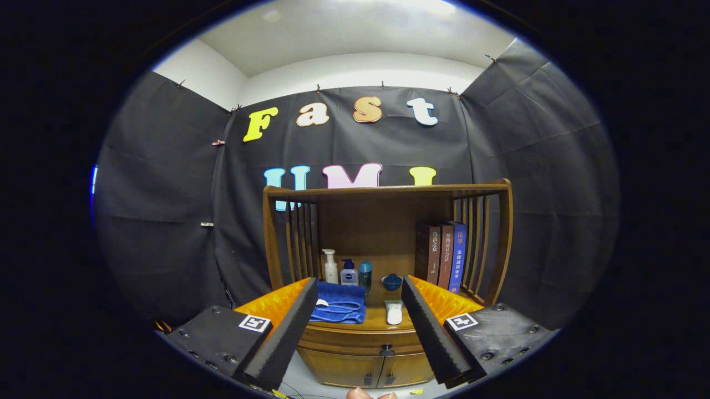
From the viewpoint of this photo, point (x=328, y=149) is 1081 mm away.
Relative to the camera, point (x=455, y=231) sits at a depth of 497 mm.
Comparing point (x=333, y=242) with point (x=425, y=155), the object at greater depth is point (x=425, y=155).
